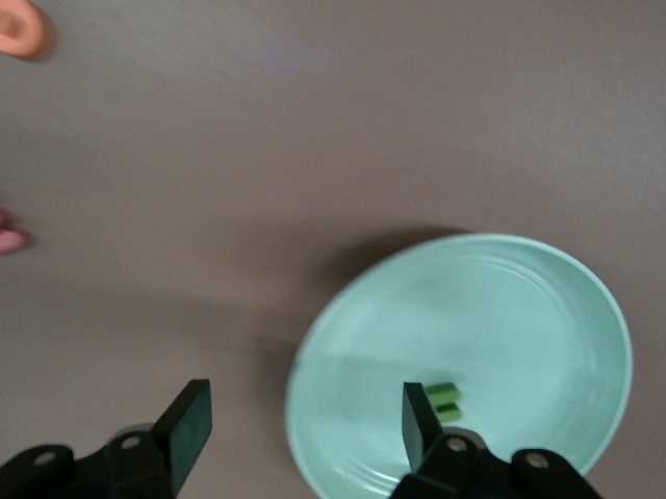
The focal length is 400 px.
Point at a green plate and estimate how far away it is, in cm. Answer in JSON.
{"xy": [489, 311], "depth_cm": 23.4}
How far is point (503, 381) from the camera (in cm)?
24.9
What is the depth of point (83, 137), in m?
0.196
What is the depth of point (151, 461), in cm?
10.3
